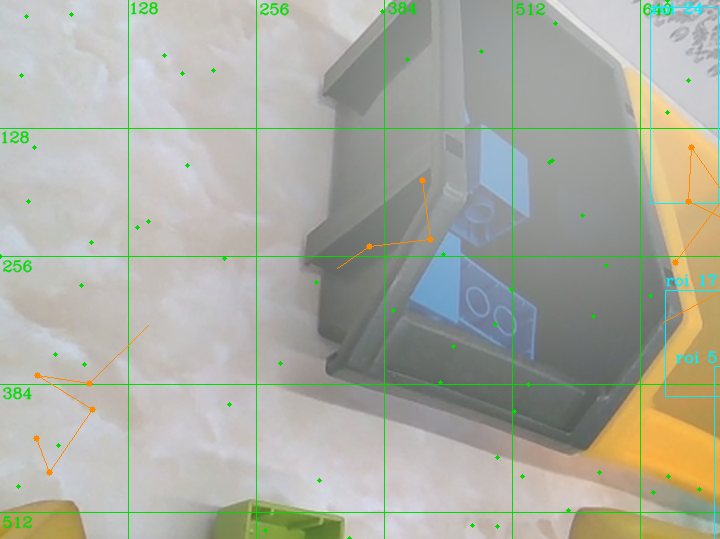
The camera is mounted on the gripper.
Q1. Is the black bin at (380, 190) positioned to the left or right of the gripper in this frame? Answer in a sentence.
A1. Aligning the TCP with the black bin at (380, 190) requires a shift to the right.

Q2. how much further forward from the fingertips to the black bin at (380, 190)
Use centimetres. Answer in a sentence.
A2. The axial distance from the jaws to the black bin at (380, 190) is 13.6 centimeters.

